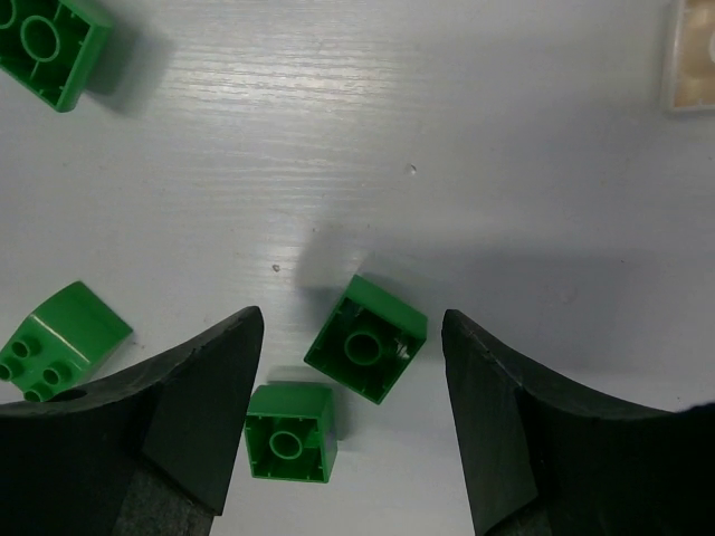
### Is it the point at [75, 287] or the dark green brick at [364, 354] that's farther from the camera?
the point at [75, 287]

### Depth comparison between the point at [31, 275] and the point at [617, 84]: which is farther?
the point at [31, 275]

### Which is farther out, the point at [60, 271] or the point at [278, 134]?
the point at [60, 271]

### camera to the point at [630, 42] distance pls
128 mm

